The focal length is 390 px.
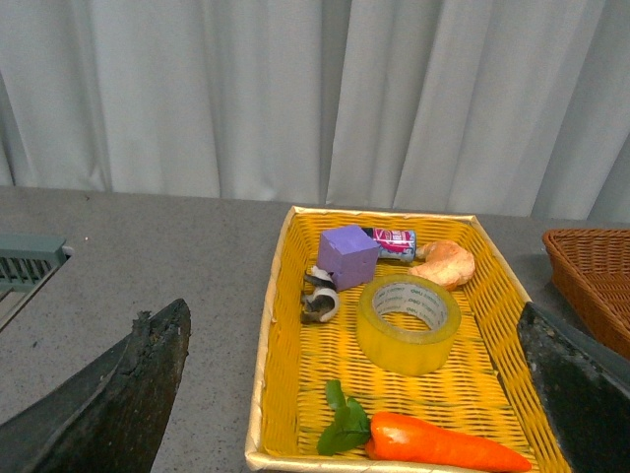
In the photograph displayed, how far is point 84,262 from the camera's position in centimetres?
56.1

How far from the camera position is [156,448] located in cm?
8.4

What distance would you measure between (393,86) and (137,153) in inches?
17.85

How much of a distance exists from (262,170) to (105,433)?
66.7 cm

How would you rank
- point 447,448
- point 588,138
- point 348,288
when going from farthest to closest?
1. point 588,138
2. point 348,288
3. point 447,448

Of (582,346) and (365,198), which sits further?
(365,198)

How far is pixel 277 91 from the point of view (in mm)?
623

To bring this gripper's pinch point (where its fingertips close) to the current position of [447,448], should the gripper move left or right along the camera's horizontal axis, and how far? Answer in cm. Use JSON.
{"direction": "right", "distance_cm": 10.0}

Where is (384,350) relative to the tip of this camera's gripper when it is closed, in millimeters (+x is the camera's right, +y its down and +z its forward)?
(63, 94, 308)

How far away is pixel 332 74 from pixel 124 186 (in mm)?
430

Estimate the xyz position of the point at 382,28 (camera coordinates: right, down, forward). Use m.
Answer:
(0.099, -0.311, 0.566)

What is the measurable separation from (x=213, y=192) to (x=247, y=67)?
23.2cm

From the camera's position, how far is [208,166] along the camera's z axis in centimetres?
69.8

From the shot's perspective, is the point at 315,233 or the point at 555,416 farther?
the point at 315,233

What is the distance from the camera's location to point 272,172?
705 millimetres

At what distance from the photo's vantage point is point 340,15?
1.899 feet

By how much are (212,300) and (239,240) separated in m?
0.139

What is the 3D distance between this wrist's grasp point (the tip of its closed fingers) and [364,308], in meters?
0.332

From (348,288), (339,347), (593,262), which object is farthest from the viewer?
(593,262)

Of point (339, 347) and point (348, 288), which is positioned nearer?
point (339, 347)

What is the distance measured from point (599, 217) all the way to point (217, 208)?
29.03 inches

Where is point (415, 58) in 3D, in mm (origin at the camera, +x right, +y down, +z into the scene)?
(157, -283, 603)

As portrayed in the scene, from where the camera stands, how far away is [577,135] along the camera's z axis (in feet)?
2.230

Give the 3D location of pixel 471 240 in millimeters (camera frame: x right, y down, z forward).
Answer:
(227, -2, 567)

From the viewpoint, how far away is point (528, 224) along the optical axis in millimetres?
722

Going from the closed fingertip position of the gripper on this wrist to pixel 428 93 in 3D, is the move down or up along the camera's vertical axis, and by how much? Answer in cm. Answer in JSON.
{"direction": "up", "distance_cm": 24.8}

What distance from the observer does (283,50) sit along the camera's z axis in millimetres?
590
